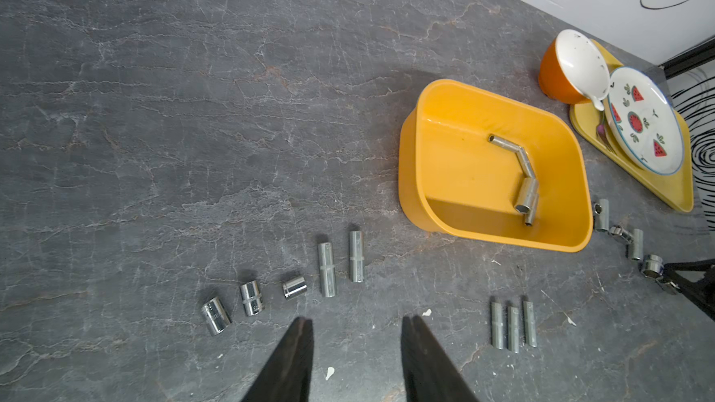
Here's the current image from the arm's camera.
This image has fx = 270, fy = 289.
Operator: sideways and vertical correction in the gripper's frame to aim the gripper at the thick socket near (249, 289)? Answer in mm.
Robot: 93 millimetres left, 104 millimetres down
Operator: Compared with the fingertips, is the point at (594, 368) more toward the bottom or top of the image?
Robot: Bottom
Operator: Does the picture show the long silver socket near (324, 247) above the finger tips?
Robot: Yes
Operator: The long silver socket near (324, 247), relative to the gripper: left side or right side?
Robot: Left
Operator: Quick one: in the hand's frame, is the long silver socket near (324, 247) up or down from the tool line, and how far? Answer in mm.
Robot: 96 millimetres down
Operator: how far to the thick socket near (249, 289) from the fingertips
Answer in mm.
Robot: 175 millimetres
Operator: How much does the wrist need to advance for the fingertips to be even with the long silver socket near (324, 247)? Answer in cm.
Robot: 14.8 centimetres
